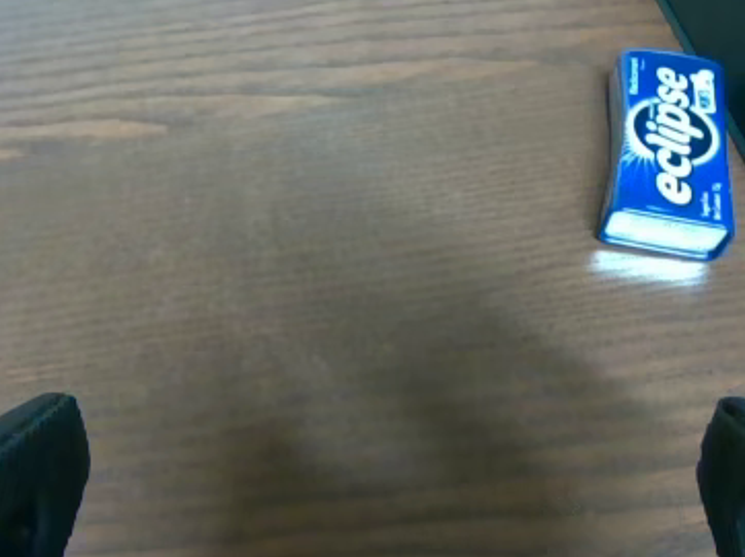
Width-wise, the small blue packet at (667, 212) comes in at 3.7 cm.
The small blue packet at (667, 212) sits 21.0 cm from the camera.
